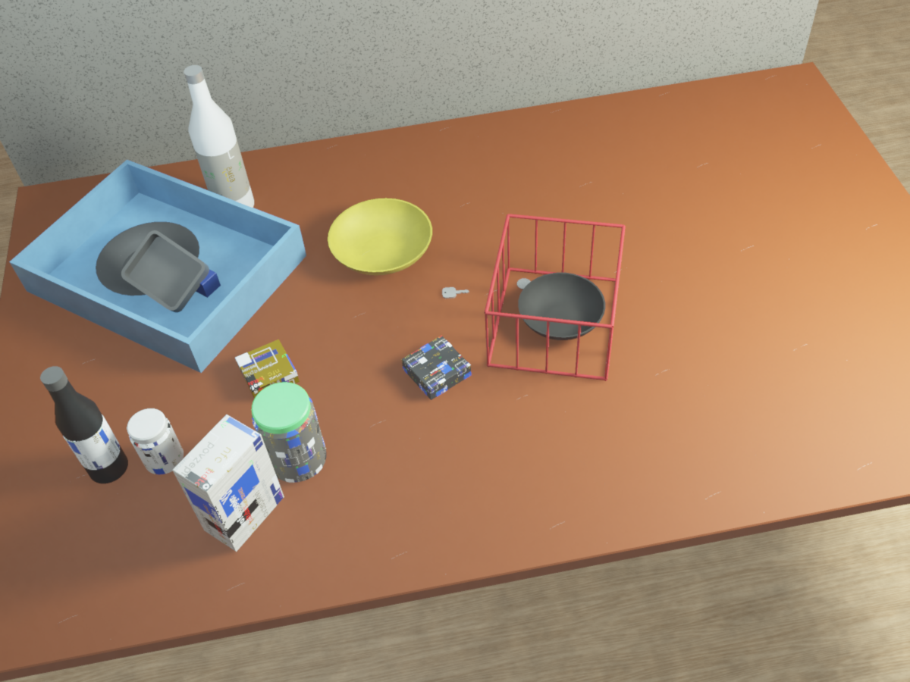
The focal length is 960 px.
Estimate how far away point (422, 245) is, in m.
1.711
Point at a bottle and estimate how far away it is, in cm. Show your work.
Position in the image: (85, 429)
Edge pixels: (63, 436), (100, 412)
Size in the image = sqrt((100 - 63)**2 + (436 - 412)**2) = 44 px
Actual size ~ 6.0 cm
Depth = focal length * actual size / size in the image = 960 * 6.0 / 44 = 130.9 cm
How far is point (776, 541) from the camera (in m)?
2.259
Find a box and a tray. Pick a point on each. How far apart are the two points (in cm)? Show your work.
Box: pixel (230, 482), depth ~ 127.7 cm
Tray: pixel (164, 271), depth ~ 166.1 cm
Offset across the image ~ 36.7 cm
Depth offset = 166.1 - 127.7 = 38.4 cm
Straight-line distance = sqrt(offset across the image**2 + depth offset**2) = sqrt(36.7**2 + 38.4**2) = 53.1 cm
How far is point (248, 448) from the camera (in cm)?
128.0
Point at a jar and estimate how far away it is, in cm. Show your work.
Position in the image: (289, 431)
Edge pixels: (263, 439), (317, 424)
Size in the image = sqrt((317 - 263)**2 + (439 - 424)**2) = 56 px
Actual size ~ 7.9 cm
Depth = focal length * actual size / size in the image = 960 * 7.9 / 56 = 135.4 cm
